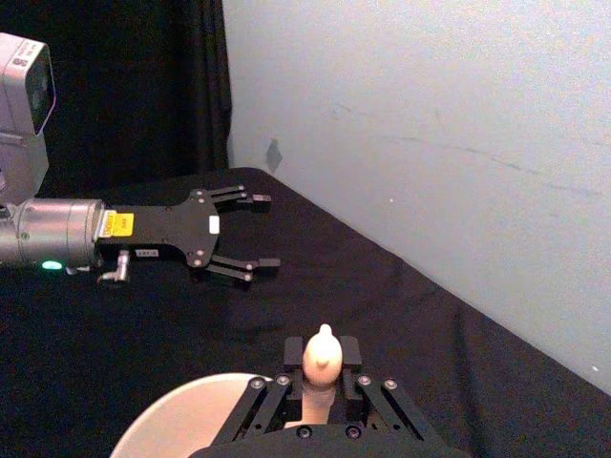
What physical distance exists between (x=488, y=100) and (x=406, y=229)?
0.648 ft

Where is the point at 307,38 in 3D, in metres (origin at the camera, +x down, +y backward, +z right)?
(-0.306, -0.600, 0.007)

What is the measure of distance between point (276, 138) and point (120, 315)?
470mm

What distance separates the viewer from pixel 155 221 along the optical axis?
0.318 meters

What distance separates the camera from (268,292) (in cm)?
45.7

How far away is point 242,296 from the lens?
45.0 cm

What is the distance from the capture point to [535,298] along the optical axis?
0.390 meters

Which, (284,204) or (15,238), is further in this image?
(284,204)

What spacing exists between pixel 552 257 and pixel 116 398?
423 mm

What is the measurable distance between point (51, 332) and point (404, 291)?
15.45 inches

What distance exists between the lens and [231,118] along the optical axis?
908 millimetres

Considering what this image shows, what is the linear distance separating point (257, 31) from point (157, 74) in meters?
0.260

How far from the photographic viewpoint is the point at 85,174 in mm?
826

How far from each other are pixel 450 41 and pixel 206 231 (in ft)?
1.072

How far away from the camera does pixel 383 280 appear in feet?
1.600

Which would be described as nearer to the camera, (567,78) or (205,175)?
(567,78)

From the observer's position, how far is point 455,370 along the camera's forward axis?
0.361 metres

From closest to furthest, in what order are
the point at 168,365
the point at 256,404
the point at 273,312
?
the point at 256,404 → the point at 168,365 → the point at 273,312

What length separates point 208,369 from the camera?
0.352m

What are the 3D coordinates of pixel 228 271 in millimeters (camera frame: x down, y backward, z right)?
(34, -306, -61)

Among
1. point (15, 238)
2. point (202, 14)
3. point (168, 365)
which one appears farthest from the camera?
point (202, 14)

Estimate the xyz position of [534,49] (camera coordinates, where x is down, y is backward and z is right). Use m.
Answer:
(-0.164, -0.338, 0.209)
